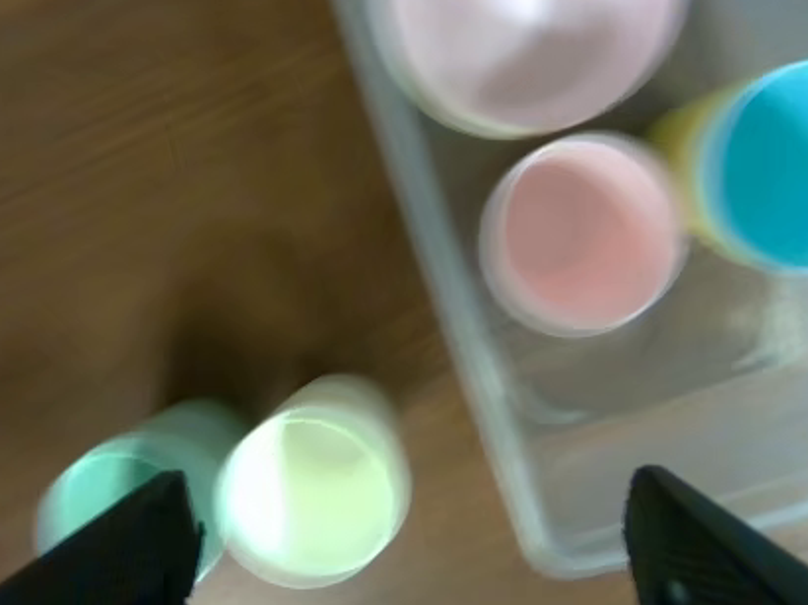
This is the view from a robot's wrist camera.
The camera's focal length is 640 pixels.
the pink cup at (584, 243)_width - 80mm
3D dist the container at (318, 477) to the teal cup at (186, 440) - 64mm
